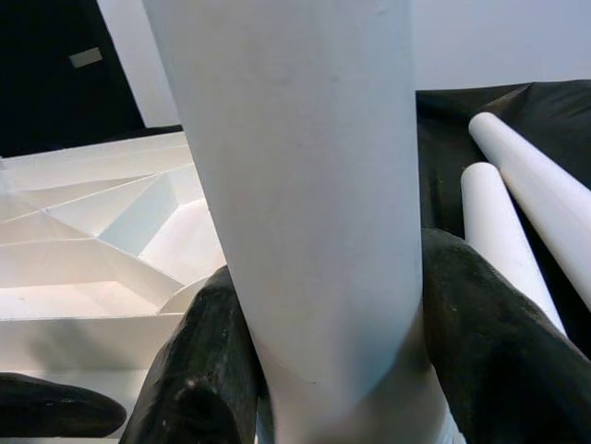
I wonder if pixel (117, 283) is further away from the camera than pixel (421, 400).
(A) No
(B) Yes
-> B
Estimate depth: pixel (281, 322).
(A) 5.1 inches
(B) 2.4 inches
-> B
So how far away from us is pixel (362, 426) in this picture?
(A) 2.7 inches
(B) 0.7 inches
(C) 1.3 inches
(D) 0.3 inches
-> A
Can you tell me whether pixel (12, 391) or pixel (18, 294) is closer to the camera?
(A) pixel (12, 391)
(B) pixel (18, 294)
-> A
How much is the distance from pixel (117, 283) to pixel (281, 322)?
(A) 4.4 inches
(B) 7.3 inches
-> B
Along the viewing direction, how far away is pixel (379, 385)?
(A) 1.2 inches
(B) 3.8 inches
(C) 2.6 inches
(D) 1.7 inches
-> C
